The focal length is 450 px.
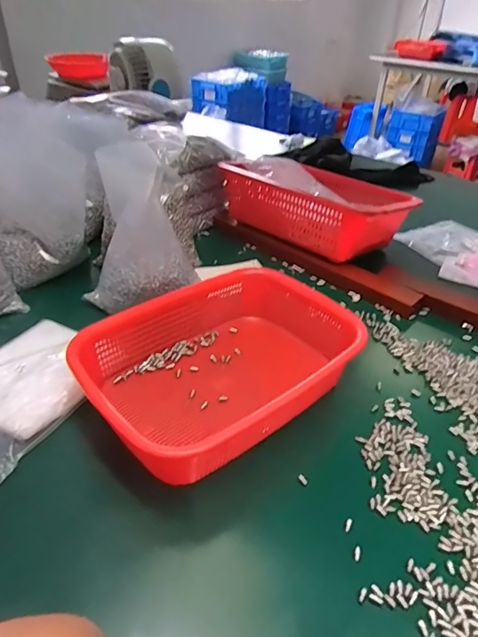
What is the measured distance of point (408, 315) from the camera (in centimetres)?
62.4

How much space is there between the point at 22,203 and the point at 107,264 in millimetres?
308

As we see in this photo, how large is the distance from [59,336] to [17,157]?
1.095 ft

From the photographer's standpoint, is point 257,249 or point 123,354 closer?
point 123,354

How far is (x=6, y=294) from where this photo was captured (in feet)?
2.154

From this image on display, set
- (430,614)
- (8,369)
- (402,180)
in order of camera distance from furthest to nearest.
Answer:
(402,180) → (8,369) → (430,614)

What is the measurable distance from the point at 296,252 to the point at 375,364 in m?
0.263

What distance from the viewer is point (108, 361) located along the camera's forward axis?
1.661 ft

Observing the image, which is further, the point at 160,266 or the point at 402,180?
the point at 402,180

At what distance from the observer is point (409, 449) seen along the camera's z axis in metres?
0.443

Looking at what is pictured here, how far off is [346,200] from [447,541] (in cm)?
58.4

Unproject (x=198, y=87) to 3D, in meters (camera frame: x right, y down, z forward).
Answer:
(-0.207, -1.185, 2.289)

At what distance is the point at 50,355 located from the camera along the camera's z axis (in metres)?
0.533

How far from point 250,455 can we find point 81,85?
126.3 cm

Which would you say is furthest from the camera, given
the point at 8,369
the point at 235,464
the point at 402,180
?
the point at 402,180

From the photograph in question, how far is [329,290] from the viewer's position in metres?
0.670

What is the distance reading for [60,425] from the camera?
0.456 metres

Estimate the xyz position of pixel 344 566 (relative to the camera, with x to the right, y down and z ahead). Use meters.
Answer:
(0.084, 0.196, 0.354)

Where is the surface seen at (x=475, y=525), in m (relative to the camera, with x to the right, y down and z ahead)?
(0.201, 0.176, 0.379)

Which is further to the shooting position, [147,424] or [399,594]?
[147,424]

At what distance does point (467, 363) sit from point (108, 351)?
426 mm

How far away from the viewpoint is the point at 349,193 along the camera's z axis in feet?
2.625

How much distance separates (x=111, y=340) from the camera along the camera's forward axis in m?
0.503
